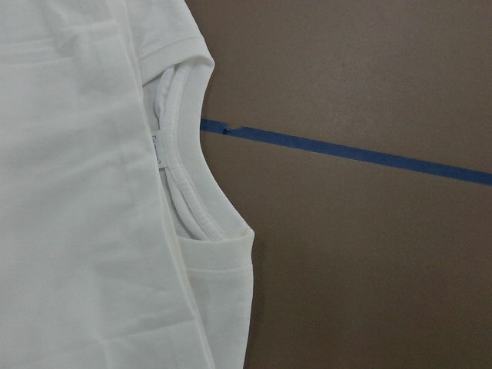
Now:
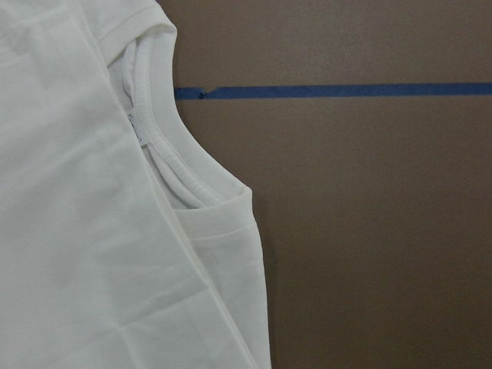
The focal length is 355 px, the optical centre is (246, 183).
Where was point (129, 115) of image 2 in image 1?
[154, 136]
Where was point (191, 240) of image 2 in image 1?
[188, 269]
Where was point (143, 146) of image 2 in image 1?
[161, 169]
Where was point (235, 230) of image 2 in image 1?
[231, 268]
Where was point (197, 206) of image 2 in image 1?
[200, 238]
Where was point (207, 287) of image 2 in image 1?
[193, 318]
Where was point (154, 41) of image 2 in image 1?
[192, 70]
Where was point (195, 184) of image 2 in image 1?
[202, 216]
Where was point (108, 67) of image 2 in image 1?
[144, 86]
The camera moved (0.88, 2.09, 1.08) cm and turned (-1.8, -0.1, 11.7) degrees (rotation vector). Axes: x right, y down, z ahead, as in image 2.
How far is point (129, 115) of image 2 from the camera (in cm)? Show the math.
Same point in image 1: (154, 136)
Lens distortion: small
Corrected for the turn = (154, 136) rotated by (1.8, 0.1, -11.7) degrees = (146, 144)
Disparity in y = 144 − 115 = 29 px
Pixels from centre = 144 − 183 = -39 px
Depth = (focal length × move down − pixels from centre × move ahead) / disparity = (355 × 2.09 − (-39) × 1.08) / 29 = (741.95 − (-42.12)) / 29 = 784.07 / 29 = 27.0 cm
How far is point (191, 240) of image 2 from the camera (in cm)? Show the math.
Same point in image 1: (188, 269)
Lens distortion: small
Corrected for the turn = (188, 269) rotated by (1.8, 0.1, -11.7) degrees = (206, 267)
Disparity in y = 267 − 240 = 27 px
Pixels from centre = 267 − 183 = 84 px
Depth = (focal length × move down − pixels from centre × move ahead) / disparity = (355 × 2.09 − 84 × 1.08) / 27 = (741.95 − 90.72) / 27 = 651.23 / 27 = 24.1 cm
